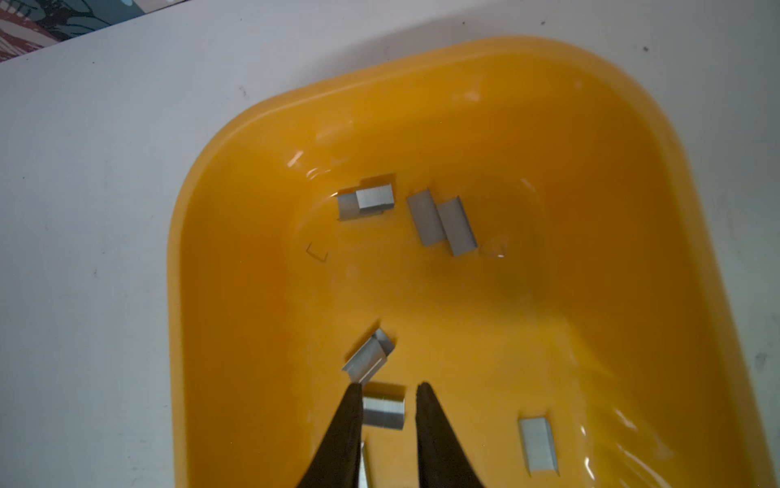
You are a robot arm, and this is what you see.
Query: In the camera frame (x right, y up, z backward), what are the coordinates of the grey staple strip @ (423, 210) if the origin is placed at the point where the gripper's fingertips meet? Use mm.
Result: 20, 64, -50
